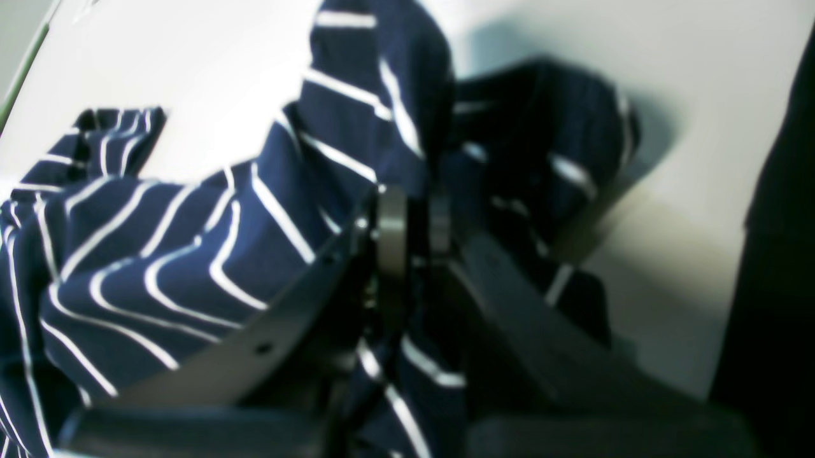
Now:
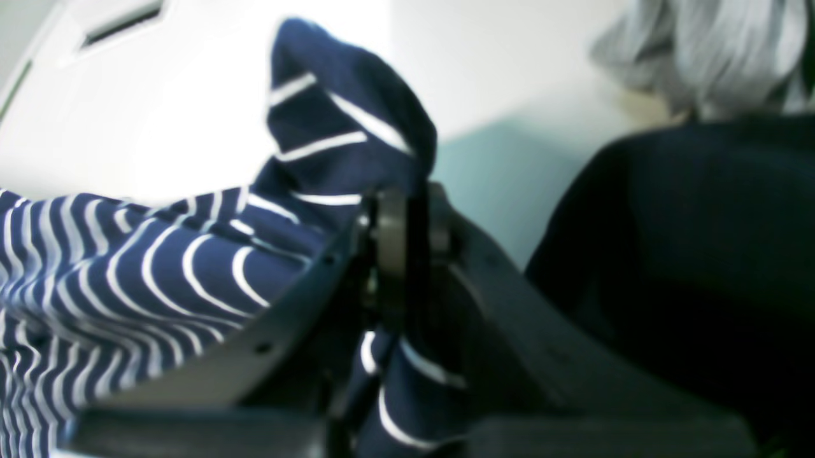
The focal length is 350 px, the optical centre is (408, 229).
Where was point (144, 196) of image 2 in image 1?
[163, 139]
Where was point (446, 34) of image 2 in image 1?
out of view
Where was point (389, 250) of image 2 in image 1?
moved
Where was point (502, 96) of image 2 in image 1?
out of view
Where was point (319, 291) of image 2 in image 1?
on the gripper
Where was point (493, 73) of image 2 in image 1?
out of view
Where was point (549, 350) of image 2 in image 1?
on the gripper
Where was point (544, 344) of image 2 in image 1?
on the gripper
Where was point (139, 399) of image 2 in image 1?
on the gripper
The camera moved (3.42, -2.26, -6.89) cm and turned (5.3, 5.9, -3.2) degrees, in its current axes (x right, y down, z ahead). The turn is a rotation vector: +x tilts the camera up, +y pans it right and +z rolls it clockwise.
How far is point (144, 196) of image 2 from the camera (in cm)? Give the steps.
Same point in image 1: (163, 139)
Lens distortion: small
With the camera's turn undone = (163, 139) rotated by (-5.3, -5.9, 3.2) degrees = (116, 152)
Shift in y = 152 − 196 = -44 px
Pixels from centre = 152 − 229 = -77 px
Depth = (focal length × move down − pixels from centre × move ahead) / shift = (350 × (-2.26) − (-77) × (-6.89)) / (-44) = (-791 − 530.53) / (-44) = -1321.53 / (-44) = 30.0 cm
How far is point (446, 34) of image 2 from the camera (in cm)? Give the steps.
Same point in image 1: out of view, so can't triangulate
Depth ≈ 27.2 cm
